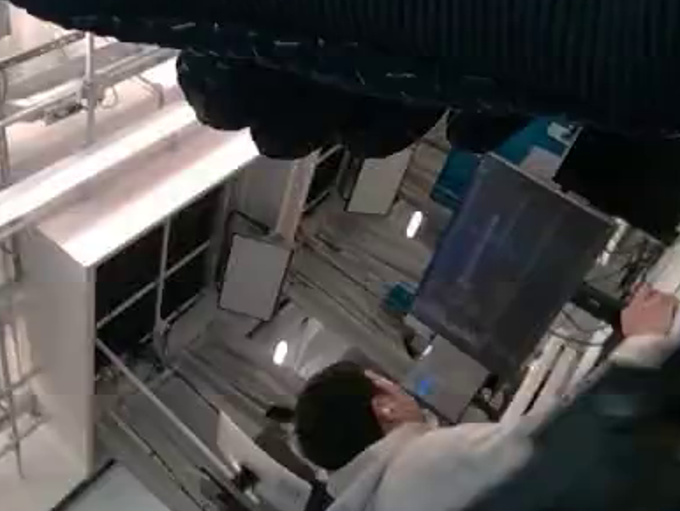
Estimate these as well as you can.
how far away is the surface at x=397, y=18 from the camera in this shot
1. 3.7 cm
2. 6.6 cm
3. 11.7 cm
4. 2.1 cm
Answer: 2
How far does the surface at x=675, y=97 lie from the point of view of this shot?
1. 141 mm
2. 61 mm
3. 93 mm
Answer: 2
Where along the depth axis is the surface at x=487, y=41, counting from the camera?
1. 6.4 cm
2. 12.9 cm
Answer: 1
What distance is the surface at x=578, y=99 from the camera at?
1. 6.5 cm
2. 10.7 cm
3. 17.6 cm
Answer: 1
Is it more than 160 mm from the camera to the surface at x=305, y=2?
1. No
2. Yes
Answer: 1
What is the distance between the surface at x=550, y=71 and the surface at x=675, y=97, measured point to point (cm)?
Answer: 1.0 cm
